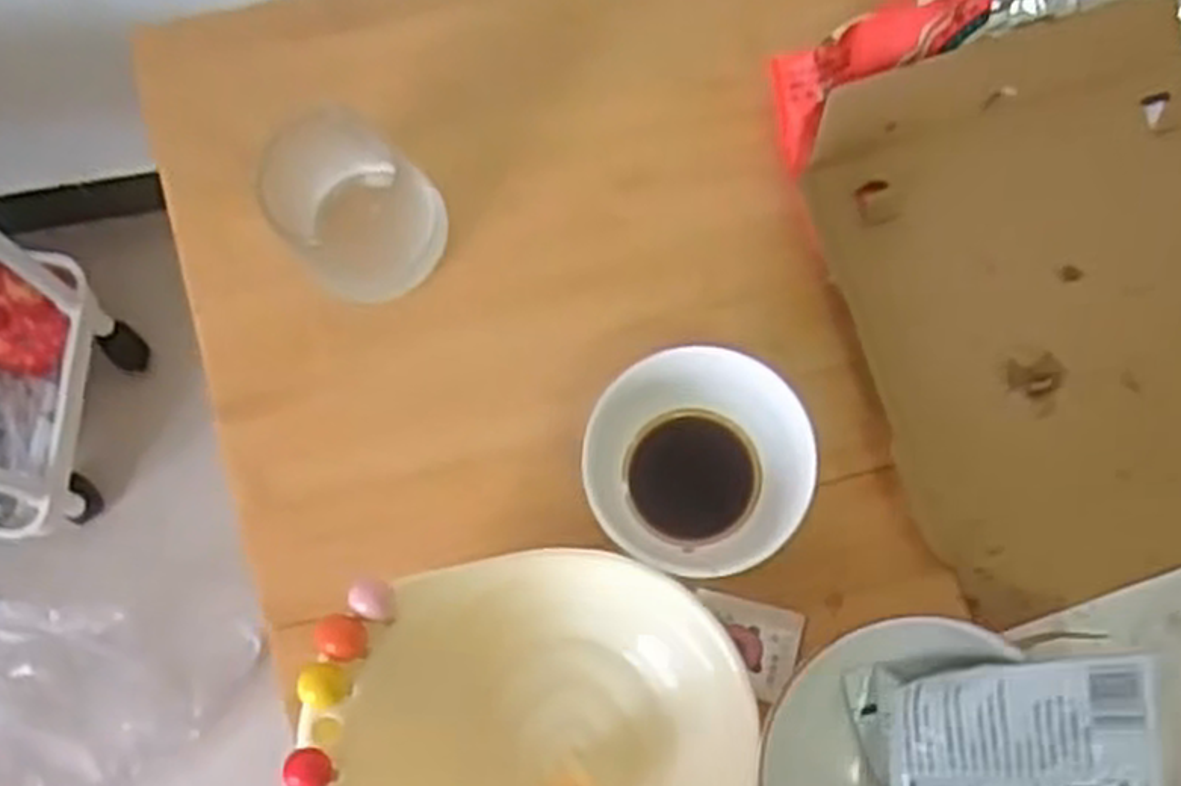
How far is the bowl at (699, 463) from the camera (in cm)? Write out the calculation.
Edge pixels: (580, 463), (819, 463)
Actual size: about 12.1 cm
Size in pixels = 819 - 580 = 239 px
Focal length: about 1200 px
Distance from the camera = focal length * actual size / size in pixels = 1200 * 12.1 / 239 = 60.8 cm
